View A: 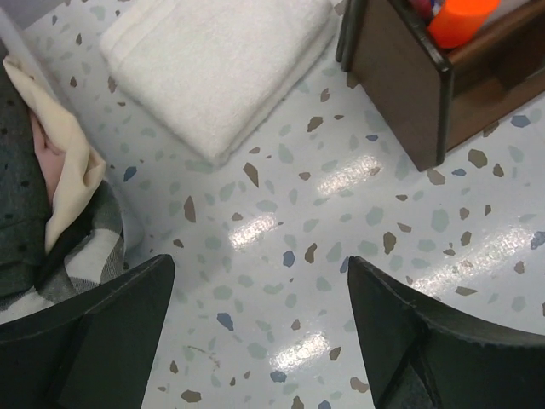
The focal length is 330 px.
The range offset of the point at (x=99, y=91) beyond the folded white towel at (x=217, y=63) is 5.3cm.
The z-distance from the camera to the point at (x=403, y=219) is 30.9cm.
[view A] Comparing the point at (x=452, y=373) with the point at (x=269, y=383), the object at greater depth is the point at (x=269, y=383).
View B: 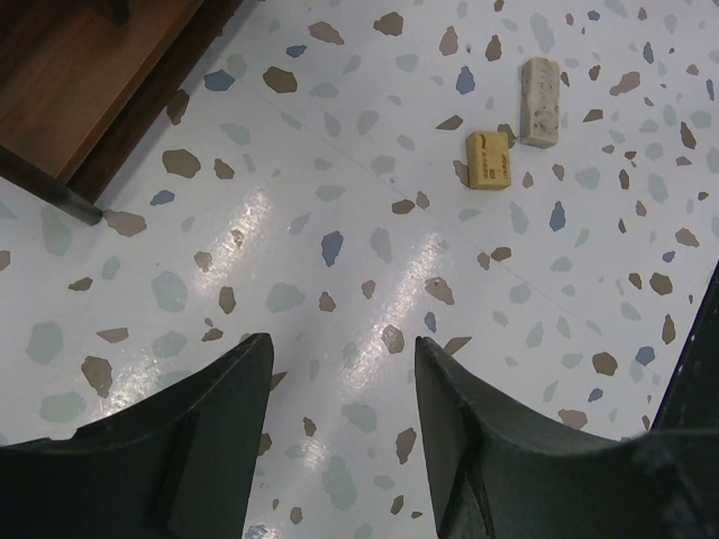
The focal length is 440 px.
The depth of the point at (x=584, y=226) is 28.0cm.
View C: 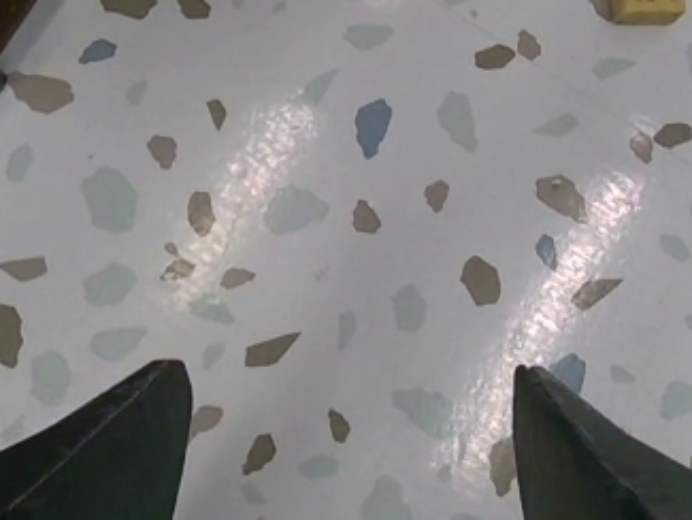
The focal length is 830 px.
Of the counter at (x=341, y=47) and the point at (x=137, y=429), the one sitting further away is the counter at (x=341, y=47).
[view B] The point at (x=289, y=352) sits 22.8cm from the camera.
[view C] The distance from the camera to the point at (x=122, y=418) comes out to 11.4cm.
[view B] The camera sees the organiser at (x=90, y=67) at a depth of 17.5cm.
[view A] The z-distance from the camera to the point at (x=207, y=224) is 33.7cm.
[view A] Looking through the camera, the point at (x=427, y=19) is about 18.8cm away.
